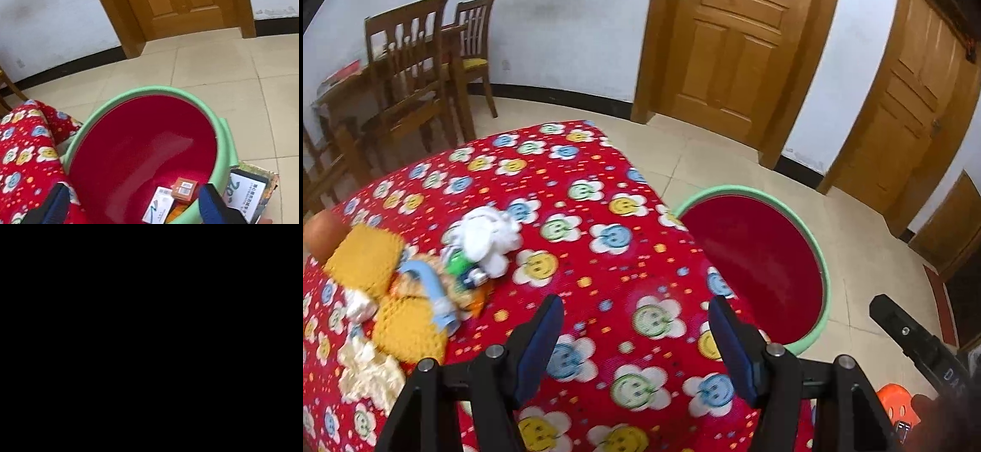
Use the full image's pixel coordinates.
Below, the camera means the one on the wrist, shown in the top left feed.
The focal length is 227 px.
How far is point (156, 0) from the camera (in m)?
1.53
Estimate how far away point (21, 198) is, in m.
0.26
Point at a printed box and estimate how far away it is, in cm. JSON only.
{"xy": [251, 196], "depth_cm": 40.9}
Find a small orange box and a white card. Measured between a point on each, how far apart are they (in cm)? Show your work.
Small orange box: pixel (184, 188), depth ≈ 43.8 cm
White card: pixel (158, 206), depth ≈ 46.8 cm
Difference across the image ≈ 6.7 cm
Depth difference = 46.8 − 43.8 = 3.0 cm
Distance = √(difference across the image² + depth difference²) = √(6.7² + 3.0²) = 7.3 cm
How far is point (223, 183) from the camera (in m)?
0.22
